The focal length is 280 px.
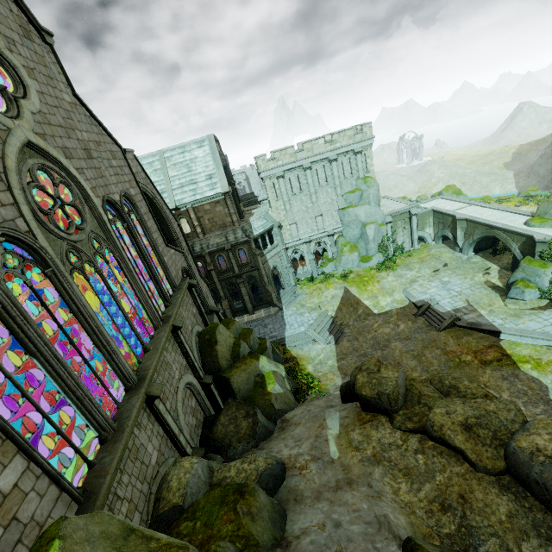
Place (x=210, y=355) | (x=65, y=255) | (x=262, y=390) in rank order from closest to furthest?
(x=65, y=255) → (x=262, y=390) → (x=210, y=355)

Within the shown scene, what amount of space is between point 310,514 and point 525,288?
1035 inches

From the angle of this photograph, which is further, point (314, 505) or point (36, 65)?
point (36, 65)

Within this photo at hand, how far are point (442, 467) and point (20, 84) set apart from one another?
20920 mm

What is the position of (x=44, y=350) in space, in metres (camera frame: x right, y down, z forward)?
(-6.42, 2.07, 7.65)

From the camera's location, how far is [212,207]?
30.5 metres

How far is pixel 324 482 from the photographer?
10188 millimetres

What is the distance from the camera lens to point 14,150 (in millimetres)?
8688

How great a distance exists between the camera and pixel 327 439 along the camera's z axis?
12805 mm

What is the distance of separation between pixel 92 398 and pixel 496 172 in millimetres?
94380

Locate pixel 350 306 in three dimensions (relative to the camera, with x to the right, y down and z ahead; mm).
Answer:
(8312, 3411, 30750)

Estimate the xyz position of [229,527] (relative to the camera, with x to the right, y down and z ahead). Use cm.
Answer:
(-118, 643, 706)

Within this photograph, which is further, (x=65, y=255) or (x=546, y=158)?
(x=546, y=158)

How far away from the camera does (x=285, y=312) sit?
108 feet

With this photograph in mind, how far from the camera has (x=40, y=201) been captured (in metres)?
16.9

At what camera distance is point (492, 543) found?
816 centimetres

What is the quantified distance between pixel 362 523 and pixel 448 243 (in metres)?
37.5

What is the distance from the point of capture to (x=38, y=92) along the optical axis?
10914 millimetres

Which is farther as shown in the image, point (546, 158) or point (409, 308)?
point (546, 158)

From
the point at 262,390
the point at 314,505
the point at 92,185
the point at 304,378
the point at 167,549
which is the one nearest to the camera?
the point at 167,549

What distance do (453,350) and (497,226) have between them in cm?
1402

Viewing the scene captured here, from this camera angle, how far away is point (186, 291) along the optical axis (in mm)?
20359

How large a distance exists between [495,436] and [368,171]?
99.1 ft
